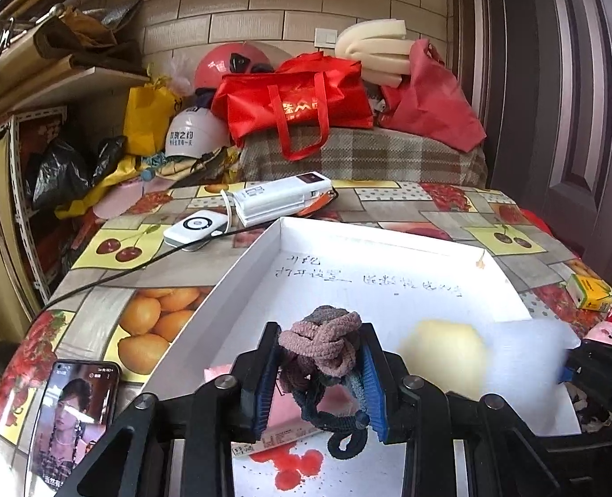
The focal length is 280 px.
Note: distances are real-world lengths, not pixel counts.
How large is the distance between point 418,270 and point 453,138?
22.29 inches

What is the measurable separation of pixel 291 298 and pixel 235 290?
54 millimetres

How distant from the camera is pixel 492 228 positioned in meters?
0.432

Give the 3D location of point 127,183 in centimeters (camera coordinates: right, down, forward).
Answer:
(-53.5, -20.4, 68.1)

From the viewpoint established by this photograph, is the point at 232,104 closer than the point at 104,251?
No

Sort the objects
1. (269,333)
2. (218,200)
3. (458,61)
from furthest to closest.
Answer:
(458,61)
(218,200)
(269,333)

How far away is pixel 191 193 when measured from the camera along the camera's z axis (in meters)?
0.500

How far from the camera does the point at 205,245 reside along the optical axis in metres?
0.333

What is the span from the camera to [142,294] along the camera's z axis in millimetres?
236

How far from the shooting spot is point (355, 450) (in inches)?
3.51

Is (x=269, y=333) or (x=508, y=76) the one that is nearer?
(x=269, y=333)

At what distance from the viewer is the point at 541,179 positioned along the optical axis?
2.133 feet

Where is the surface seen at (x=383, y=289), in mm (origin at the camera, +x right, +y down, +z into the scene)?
(76, 40, 262)

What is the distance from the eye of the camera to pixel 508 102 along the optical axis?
59.9 centimetres

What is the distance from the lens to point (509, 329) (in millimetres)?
186

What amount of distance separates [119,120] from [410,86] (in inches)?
38.25

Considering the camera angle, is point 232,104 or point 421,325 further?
point 232,104

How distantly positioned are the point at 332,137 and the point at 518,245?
1.659 feet

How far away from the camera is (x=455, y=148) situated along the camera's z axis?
2.165 ft

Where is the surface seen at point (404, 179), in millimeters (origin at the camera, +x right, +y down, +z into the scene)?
(271, -196, 715)

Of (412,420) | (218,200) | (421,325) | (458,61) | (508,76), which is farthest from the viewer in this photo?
(458,61)

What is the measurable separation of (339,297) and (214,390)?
0.614 ft

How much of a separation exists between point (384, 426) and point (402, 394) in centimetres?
1.2
